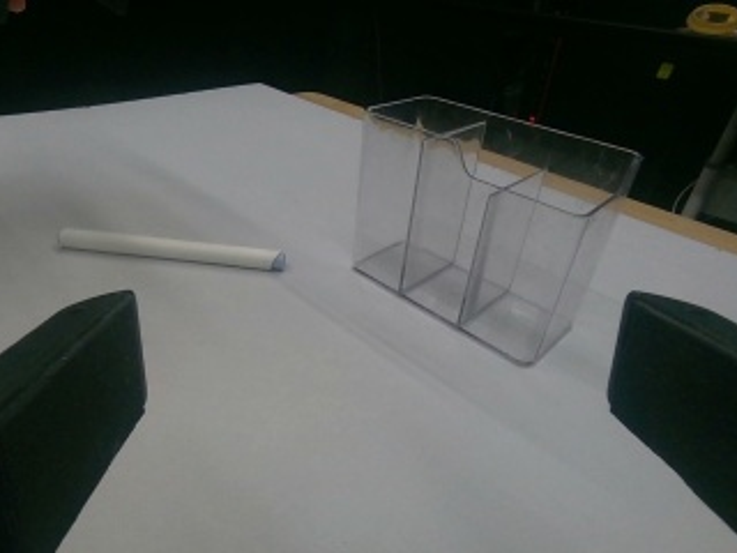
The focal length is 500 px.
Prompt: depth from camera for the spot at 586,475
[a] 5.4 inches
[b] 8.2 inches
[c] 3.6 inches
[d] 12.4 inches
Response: b

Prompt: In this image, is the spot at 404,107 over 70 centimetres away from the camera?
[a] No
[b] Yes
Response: a

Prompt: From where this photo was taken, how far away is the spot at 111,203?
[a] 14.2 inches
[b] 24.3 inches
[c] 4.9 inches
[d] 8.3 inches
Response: a

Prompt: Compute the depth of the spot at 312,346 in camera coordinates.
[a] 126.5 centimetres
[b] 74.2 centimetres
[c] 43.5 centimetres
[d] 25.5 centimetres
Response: d

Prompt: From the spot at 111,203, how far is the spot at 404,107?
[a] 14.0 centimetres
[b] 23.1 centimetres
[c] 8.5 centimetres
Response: b

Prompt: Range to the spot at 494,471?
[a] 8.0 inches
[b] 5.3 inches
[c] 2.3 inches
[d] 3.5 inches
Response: a

